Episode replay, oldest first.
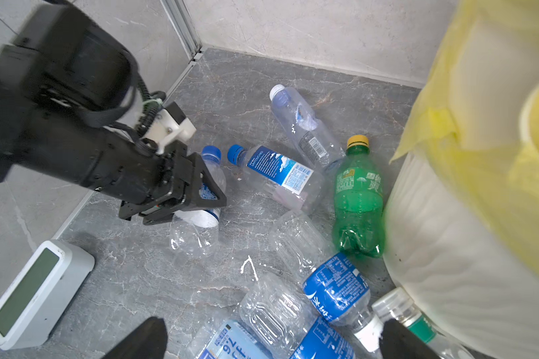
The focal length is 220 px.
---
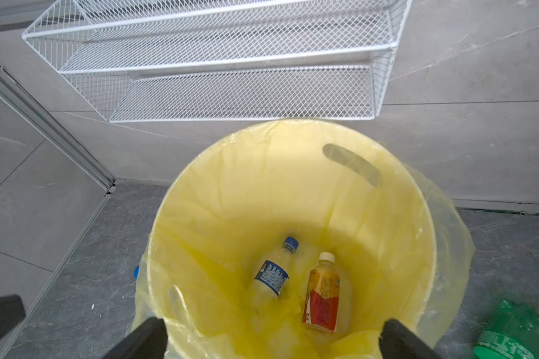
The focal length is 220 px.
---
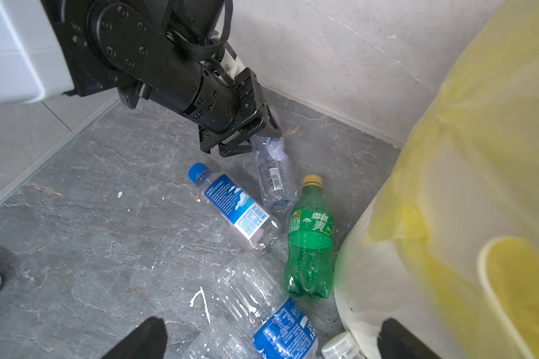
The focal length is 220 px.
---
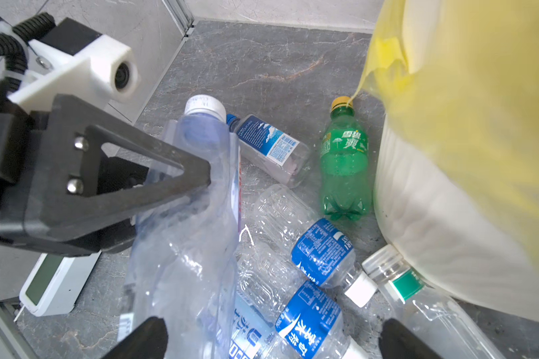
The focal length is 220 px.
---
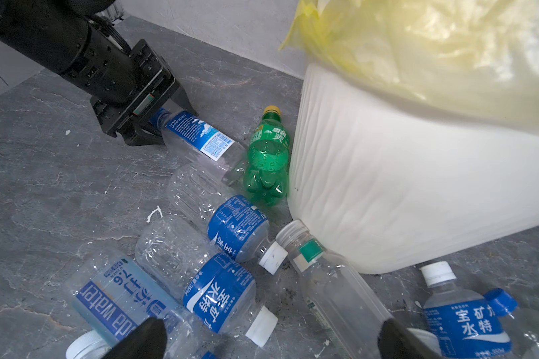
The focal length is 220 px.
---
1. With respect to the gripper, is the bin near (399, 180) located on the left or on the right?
right
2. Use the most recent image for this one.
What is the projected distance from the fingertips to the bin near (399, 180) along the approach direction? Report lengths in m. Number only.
0.068
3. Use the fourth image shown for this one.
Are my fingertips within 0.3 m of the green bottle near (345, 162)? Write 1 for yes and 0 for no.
1
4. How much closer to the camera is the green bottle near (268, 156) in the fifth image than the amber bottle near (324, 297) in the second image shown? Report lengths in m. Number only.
0.091
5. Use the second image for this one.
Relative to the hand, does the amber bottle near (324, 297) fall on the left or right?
right
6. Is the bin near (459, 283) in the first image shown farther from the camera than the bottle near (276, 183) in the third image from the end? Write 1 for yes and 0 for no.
0
